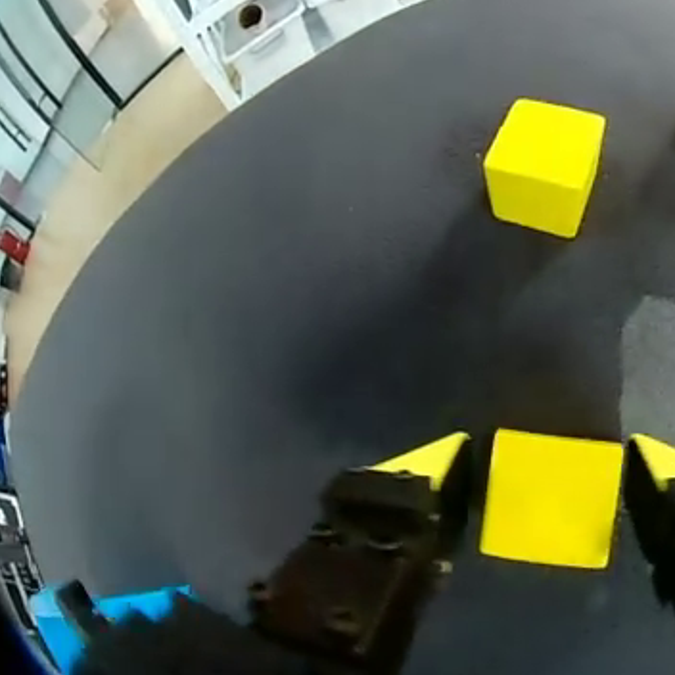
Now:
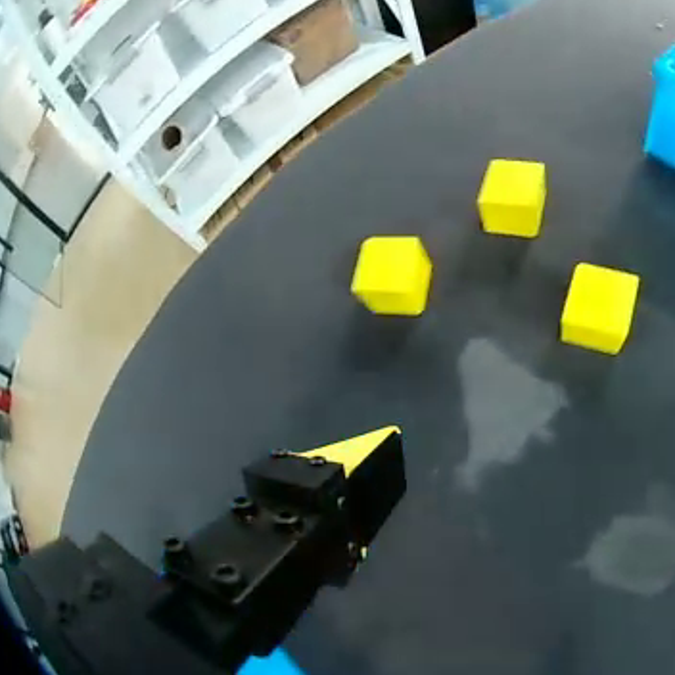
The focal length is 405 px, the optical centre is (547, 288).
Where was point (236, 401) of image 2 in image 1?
[234, 306]
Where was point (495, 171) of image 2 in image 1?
out of view
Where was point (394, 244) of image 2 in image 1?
[565, 117]
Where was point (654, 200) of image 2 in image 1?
out of view
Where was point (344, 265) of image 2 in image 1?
[455, 142]
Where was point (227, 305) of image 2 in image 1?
[259, 168]
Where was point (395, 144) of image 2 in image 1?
[553, 20]
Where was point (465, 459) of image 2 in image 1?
hidden
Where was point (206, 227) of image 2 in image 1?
hidden
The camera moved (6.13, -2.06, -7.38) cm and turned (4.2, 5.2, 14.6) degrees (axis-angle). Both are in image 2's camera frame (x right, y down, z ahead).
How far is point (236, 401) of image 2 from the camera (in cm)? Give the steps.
Same point in image 1: (234, 306)
Lens distortion: too large to triangulate
Depth ≈ 18.5 cm
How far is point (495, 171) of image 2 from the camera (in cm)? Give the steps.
Same point in image 1: out of view, so can't triangulate
Depth ≈ 21.3 cm
